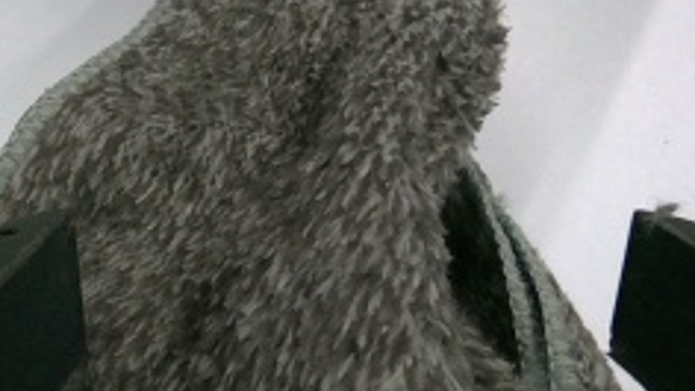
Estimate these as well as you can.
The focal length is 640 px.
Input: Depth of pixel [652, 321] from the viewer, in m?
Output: ~0.095 m
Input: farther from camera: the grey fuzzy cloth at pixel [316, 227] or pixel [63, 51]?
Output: pixel [63, 51]
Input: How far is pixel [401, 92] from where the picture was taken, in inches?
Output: ~4.6 in
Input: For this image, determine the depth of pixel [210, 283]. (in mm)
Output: ~121 mm
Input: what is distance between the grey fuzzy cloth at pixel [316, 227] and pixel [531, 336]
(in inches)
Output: ~2.4 in
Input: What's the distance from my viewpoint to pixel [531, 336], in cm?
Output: ~14.0 cm
